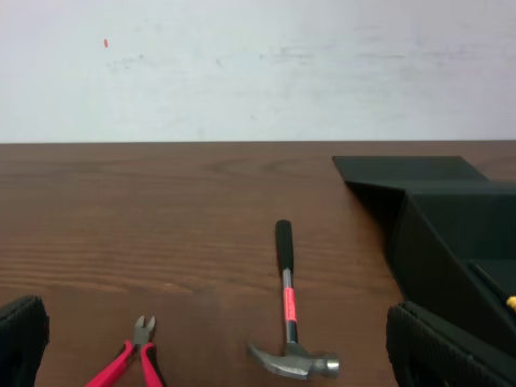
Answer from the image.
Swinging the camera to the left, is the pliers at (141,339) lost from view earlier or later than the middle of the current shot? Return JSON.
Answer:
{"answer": "later"}
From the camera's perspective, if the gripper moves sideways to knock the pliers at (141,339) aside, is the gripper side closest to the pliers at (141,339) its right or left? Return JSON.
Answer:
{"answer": "left"}
